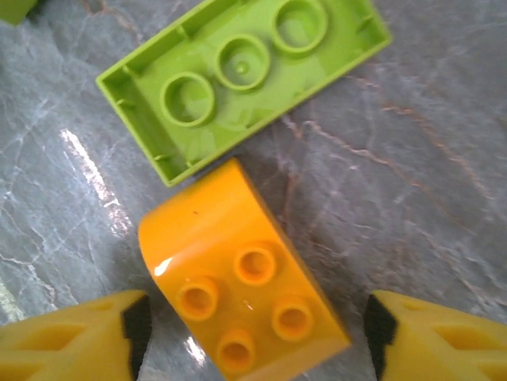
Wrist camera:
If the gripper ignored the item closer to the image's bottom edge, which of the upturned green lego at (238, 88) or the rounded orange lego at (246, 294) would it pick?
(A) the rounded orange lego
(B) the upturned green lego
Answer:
B
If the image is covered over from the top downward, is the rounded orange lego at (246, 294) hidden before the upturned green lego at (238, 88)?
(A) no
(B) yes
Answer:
A
